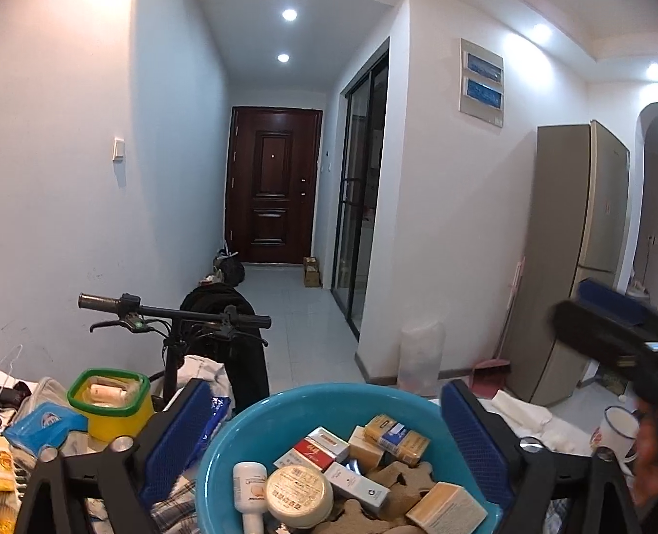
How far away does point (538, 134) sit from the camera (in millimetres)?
1432

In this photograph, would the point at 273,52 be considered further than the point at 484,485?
Yes

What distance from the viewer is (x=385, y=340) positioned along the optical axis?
164.0cm

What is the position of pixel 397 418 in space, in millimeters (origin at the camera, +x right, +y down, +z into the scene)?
(101, 219, 390)

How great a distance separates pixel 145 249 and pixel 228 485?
4.611ft

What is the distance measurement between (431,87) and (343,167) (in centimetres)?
172.3

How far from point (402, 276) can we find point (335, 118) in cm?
230.0

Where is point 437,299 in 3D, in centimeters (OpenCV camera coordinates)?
(61.4, 17.4, 161.5)

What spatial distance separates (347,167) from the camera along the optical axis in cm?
285.6

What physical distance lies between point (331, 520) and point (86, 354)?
966 millimetres

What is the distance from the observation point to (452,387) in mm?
105

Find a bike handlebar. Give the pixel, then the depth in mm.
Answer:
(174,312), 626 mm

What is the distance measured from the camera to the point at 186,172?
1.97 meters

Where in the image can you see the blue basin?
(225, 451)

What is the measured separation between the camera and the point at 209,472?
0.24 meters

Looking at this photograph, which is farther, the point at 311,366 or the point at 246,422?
the point at 311,366

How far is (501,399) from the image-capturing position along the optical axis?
51.7cm

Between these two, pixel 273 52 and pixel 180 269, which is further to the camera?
pixel 273 52

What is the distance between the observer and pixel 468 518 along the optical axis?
202 mm
